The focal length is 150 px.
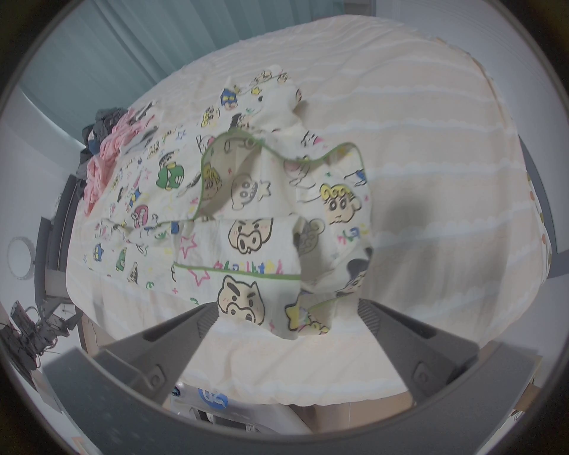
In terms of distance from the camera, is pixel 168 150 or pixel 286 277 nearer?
pixel 286 277

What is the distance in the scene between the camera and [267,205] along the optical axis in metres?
0.143

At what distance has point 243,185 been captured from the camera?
0.184 m

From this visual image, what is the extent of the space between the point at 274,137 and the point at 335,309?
176 mm

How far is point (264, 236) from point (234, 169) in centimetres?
12.3

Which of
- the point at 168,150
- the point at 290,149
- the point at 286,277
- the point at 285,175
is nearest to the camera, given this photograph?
the point at 286,277

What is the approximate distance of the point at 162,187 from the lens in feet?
0.677

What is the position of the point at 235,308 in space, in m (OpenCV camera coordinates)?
(-0.041, 0.068, 0.117)

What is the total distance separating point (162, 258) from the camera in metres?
0.171

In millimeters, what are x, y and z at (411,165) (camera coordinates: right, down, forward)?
(150, -73, 141)

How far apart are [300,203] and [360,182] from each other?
0.071m

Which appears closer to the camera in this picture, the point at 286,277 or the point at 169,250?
the point at 286,277

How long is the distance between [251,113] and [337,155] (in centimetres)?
16.8

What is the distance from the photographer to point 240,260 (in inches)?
4.98

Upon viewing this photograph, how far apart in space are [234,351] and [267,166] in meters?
0.197

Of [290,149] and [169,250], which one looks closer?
[290,149]

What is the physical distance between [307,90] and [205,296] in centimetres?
33.0

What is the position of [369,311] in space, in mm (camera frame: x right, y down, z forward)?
(52, 51, 79)

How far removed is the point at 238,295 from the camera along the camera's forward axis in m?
0.118

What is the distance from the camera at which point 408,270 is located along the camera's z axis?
11.9 cm

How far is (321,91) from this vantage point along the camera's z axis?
0.652 ft

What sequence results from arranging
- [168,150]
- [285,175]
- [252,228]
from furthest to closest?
[168,150]
[285,175]
[252,228]

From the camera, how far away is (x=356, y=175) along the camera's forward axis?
0.515ft
